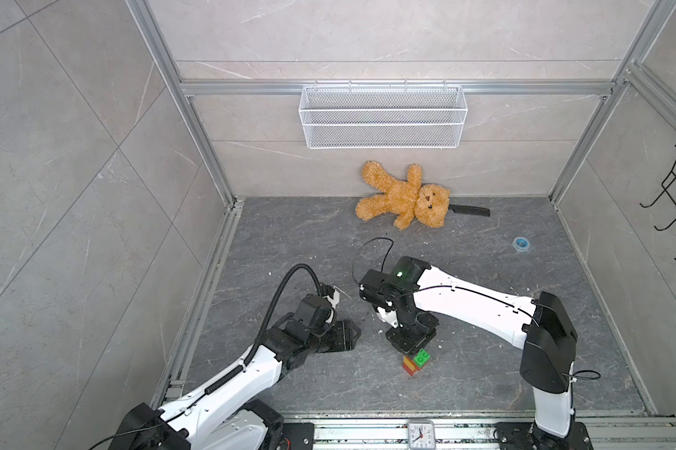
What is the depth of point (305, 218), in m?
1.179
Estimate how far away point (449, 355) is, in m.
0.882
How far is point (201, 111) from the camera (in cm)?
100.9
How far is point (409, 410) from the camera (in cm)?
80.6
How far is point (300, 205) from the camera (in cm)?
121.3
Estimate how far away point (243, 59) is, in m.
0.889
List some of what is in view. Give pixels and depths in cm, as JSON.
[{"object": "small white desk clock", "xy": [422, 437], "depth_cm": 74.4}, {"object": "brown teddy bear", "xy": [410, 201], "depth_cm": 113.6}, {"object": "black comb", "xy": [483, 211], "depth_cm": 119.9}, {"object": "white wire mesh basket", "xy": [441, 118], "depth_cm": 90.8}, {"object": "blue tape roll", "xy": [520, 243], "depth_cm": 110.1}]
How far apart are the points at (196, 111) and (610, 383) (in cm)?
133.0
